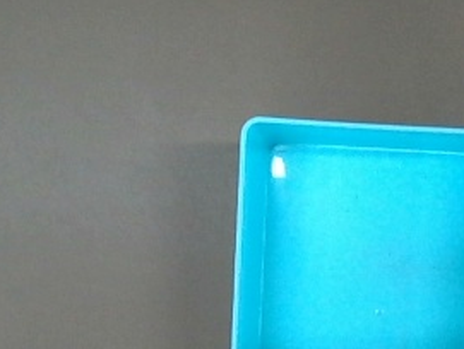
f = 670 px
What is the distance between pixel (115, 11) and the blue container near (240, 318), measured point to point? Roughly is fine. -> 30 centimeters
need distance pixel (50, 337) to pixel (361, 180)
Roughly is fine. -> 33 centimeters
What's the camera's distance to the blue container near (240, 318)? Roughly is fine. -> 52 centimeters
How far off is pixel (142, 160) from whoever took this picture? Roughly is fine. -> 63 centimeters
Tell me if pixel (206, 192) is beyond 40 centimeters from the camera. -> Yep
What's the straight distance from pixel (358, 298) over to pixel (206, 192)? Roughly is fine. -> 17 centimeters
